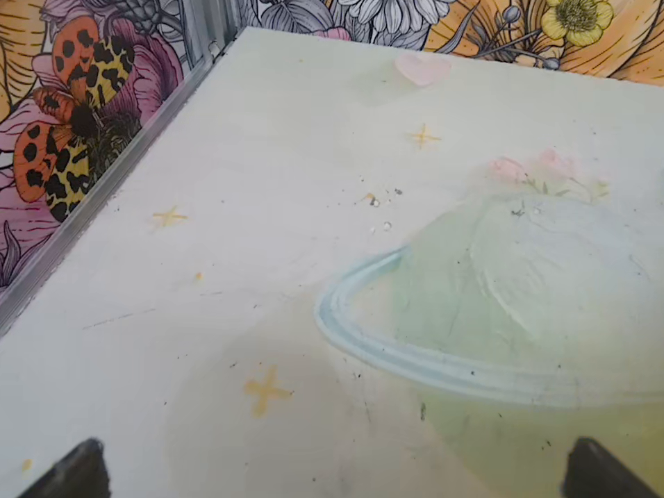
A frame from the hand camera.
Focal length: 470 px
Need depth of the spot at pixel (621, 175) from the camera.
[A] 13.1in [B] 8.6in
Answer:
[A]
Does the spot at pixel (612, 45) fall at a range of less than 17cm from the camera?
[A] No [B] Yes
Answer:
[A]
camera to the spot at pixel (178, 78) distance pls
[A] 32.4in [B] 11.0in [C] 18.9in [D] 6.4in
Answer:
[C]
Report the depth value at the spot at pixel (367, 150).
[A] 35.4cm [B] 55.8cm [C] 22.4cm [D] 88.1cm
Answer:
[A]
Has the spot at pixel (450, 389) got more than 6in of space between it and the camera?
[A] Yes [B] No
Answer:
[A]
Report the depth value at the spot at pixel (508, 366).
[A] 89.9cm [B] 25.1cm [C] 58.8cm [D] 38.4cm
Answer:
[B]
